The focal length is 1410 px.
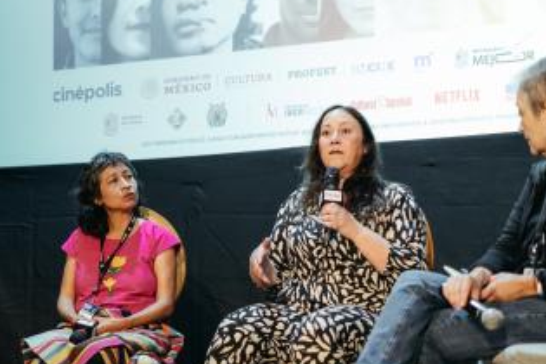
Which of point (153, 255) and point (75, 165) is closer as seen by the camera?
point (153, 255)

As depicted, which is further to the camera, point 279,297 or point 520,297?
point 279,297

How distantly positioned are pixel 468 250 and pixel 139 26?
1.41m

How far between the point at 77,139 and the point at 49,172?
0.19m

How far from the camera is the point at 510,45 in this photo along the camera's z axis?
4.35 meters

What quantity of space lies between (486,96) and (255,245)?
38.0 inches

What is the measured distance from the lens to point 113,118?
16.3 feet

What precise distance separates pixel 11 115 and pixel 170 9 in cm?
76

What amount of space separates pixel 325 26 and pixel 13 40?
129cm

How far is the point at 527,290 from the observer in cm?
291

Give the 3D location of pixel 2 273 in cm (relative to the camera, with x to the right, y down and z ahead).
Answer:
(-102, 34, 528)

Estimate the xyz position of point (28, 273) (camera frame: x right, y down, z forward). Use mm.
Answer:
(-917, 341, 5244)

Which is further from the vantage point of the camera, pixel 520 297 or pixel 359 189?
pixel 359 189

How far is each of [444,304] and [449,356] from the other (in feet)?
0.38

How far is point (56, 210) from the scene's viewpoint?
517 cm

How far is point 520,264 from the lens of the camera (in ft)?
10.5

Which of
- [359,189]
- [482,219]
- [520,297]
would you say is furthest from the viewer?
[482,219]

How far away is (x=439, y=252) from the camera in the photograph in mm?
4573

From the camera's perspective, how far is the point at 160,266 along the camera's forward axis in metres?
4.21

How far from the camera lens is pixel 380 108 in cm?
454

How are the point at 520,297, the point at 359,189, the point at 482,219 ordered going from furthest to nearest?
the point at 482,219, the point at 359,189, the point at 520,297

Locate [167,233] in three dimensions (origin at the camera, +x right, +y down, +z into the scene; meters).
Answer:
(-0.32, 0.16, 4.29)

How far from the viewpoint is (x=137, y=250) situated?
14.0 ft
